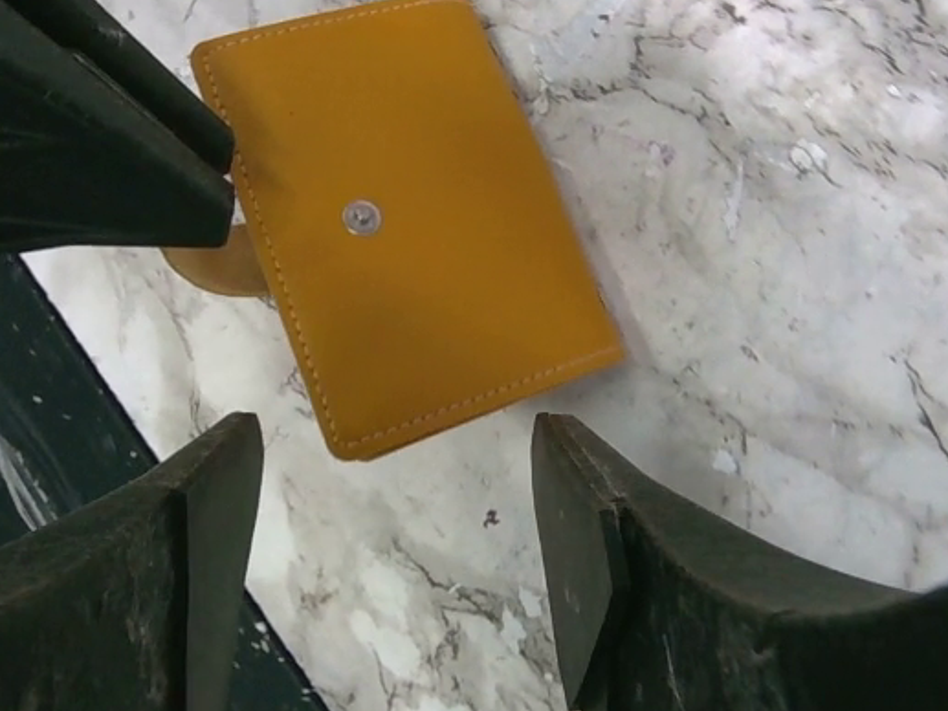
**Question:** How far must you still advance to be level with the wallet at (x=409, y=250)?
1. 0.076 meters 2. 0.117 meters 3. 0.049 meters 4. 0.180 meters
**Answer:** 3. 0.049 meters

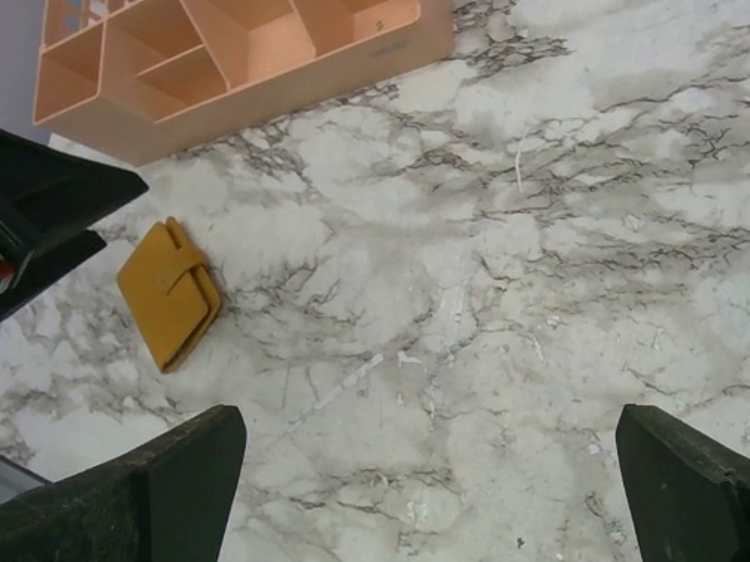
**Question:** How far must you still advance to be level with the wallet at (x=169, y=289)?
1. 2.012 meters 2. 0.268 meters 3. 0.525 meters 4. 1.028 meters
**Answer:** 2. 0.268 meters

